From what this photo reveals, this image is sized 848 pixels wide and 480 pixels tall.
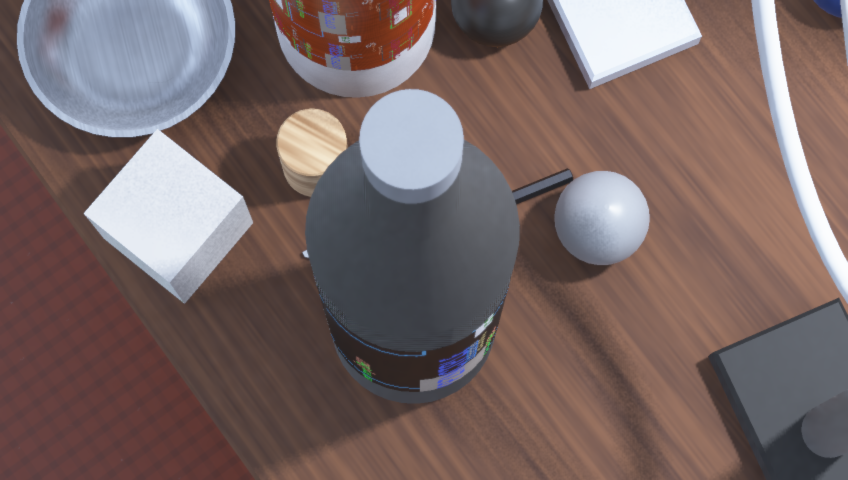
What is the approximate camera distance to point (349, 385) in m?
0.780

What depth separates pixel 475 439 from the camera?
775mm

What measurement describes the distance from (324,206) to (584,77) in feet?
0.838

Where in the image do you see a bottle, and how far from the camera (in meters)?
[412,250], 0.556 meters

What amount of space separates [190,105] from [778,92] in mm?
284

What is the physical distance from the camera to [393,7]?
2.322 ft

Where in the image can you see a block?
[170,216]

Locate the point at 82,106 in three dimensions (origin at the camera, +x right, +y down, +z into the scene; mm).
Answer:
(-159, -62, 799)

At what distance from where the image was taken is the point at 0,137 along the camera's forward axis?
151.6 centimetres

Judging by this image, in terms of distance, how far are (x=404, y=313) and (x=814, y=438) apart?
0.243 m

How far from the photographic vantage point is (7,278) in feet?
4.882

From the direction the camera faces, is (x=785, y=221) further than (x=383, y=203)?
Yes

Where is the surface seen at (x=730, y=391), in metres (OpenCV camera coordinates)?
(0.137, 0.068, 0.767)

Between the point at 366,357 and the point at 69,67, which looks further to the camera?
the point at 69,67

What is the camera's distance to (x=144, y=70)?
809 millimetres

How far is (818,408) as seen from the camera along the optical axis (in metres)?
0.739

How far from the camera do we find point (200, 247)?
74.5 cm

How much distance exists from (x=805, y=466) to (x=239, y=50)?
32.5cm

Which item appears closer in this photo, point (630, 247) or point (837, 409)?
point (837, 409)
